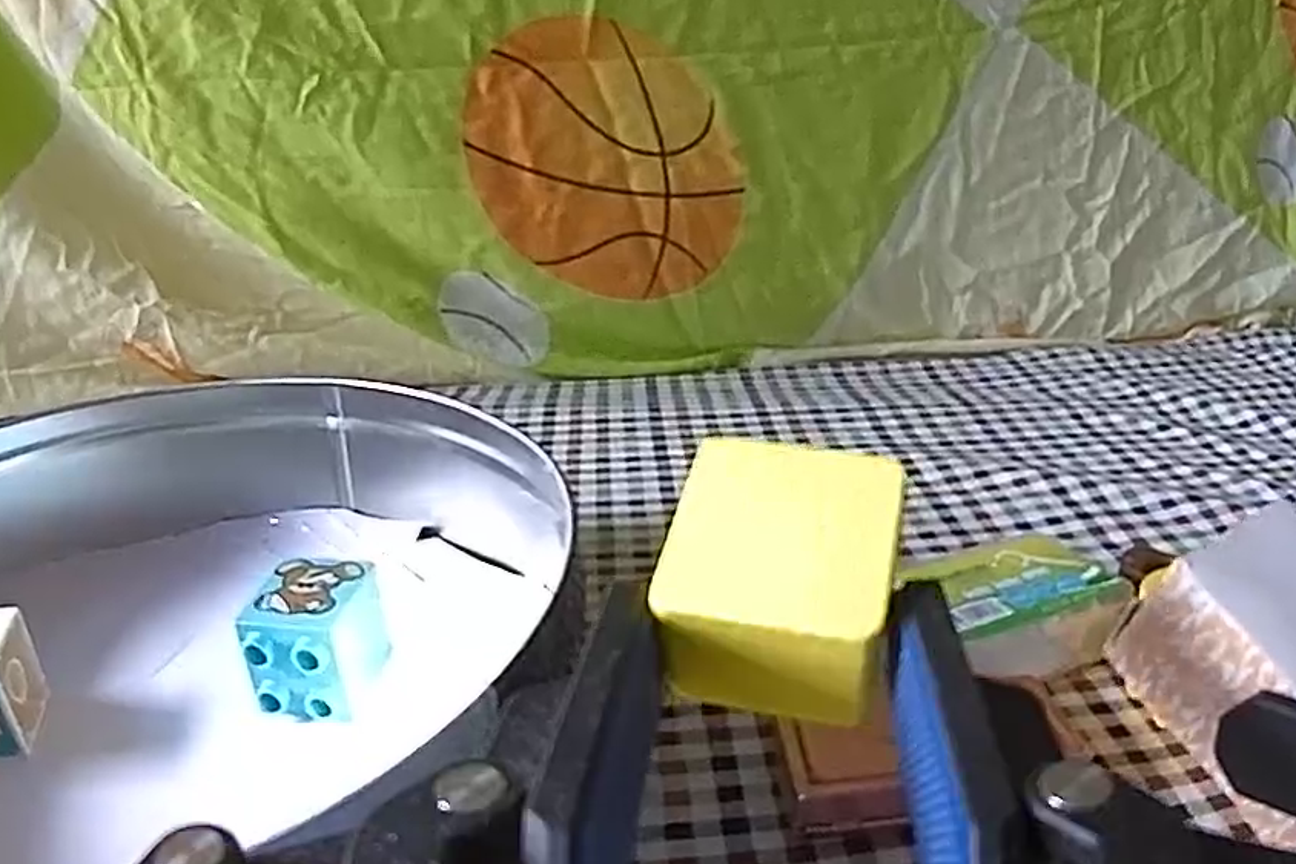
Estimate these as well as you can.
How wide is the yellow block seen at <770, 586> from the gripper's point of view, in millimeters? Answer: Probably around 28 millimeters.
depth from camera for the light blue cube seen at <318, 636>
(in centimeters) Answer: Around 21.6 centimeters.
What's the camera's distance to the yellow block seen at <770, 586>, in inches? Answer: Around 4.4 inches.
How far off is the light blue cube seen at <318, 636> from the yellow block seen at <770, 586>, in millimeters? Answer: Looks like 163 millimeters.
